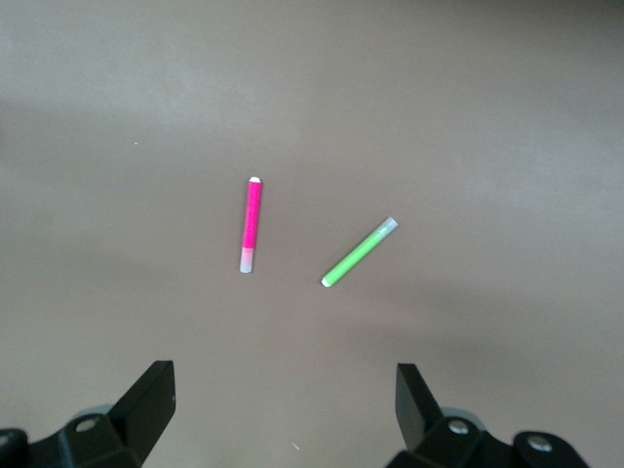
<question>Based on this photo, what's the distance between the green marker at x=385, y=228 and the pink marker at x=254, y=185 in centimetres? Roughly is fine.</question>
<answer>As the crow flies, the green marker at x=385, y=228 to the pink marker at x=254, y=185 is 19 cm.</answer>
